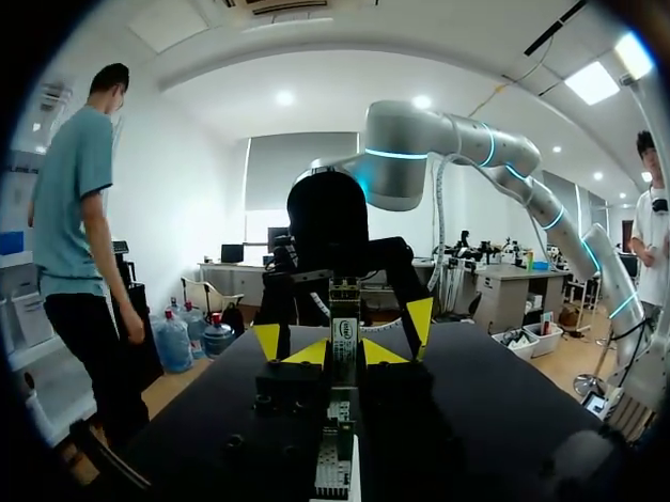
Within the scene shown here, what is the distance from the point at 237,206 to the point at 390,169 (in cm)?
318.1

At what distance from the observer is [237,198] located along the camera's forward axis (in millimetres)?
3042

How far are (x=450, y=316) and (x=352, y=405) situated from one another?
1603 millimetres

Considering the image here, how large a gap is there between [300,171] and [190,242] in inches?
68.11

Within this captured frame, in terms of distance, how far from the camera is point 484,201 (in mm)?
2663

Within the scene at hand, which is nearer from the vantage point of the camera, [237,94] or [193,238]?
[237,94]

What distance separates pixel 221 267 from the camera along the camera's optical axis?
2381 millimetres

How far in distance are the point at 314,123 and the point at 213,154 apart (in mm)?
1445

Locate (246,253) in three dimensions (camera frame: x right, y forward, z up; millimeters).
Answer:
(-1254, 3010, -33)

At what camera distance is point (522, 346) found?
1.199 meters

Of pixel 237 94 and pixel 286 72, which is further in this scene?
pixel 237 94

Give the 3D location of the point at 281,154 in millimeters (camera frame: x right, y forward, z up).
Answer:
(-777, 2970, 1392)

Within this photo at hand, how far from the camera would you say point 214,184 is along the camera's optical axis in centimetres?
269.1

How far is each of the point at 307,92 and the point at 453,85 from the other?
1.484m

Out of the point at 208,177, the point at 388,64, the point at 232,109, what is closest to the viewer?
the point at 388,64

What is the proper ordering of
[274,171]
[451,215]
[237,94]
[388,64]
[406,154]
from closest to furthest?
[406,154], [388,64], [237,94], [451,215], [274,171]

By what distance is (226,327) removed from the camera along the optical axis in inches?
55.63

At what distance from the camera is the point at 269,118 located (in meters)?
2.425

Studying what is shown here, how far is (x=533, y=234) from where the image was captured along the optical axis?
209.8 cm

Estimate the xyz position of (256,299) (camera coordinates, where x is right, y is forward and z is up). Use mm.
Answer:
(-1152, 3122, -709)

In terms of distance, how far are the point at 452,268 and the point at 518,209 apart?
1567mm

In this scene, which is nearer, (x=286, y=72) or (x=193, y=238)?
(x=286, y=72)

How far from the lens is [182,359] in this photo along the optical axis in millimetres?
1284
